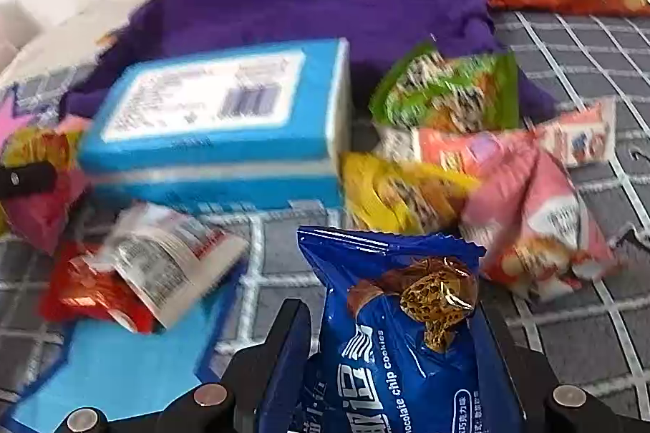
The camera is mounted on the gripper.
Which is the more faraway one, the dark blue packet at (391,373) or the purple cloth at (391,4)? purple cloth
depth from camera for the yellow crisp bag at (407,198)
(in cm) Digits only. 16.5
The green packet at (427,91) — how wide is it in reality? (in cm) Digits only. 3.9
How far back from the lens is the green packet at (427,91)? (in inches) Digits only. 9.1
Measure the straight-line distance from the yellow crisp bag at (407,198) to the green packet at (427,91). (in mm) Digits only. 87
